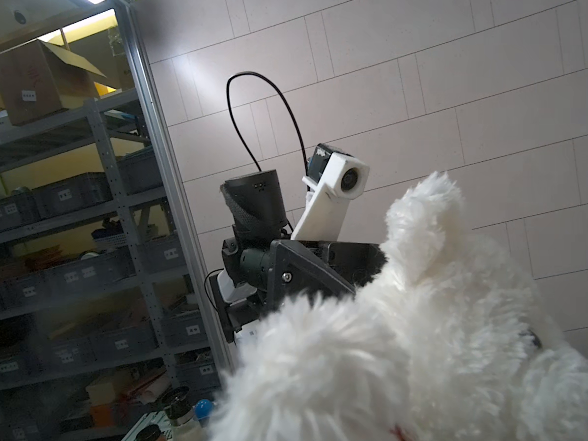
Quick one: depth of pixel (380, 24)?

28.0 inches

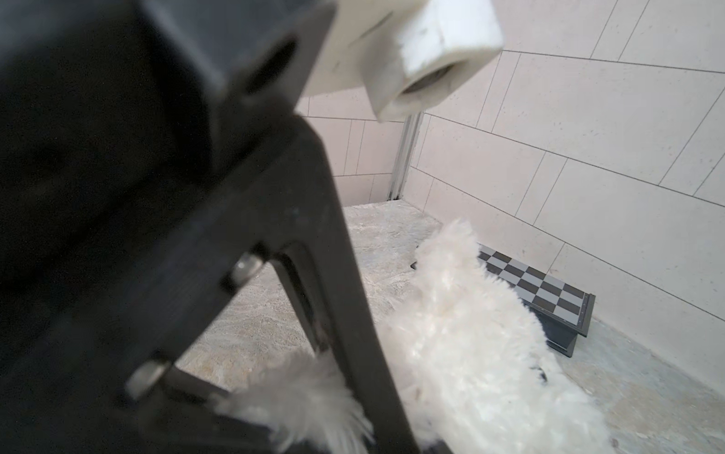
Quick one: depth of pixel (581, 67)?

22.2 inches

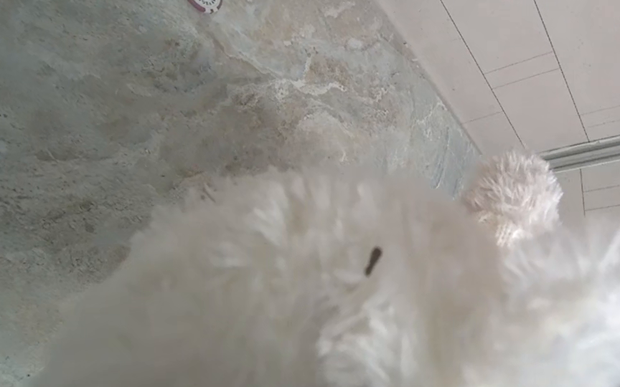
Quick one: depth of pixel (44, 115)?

13.1 inches

